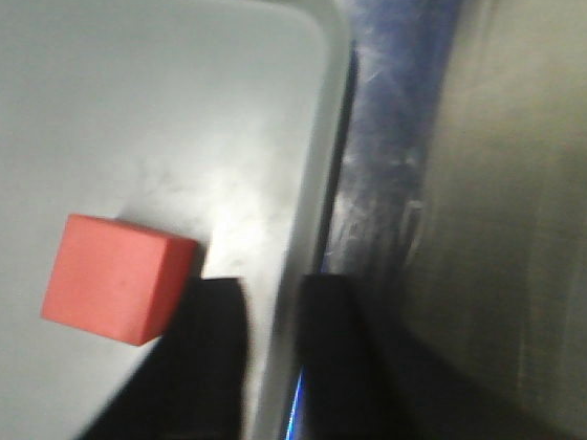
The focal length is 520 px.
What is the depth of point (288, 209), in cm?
20.4
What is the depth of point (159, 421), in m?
0.071
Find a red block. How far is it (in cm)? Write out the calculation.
Pixel: (121, 272)
Edges: (102, 334), (134, 224)
Size in pixels = √((134 − 102)² + (334 − 224)²) = 115 px
True size ≈ 3.6 cm
Depth = focal length × true size ÷ size in pixels = 520 × 3.6 ÷ 115 = 16.3 cm
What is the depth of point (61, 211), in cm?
21.9
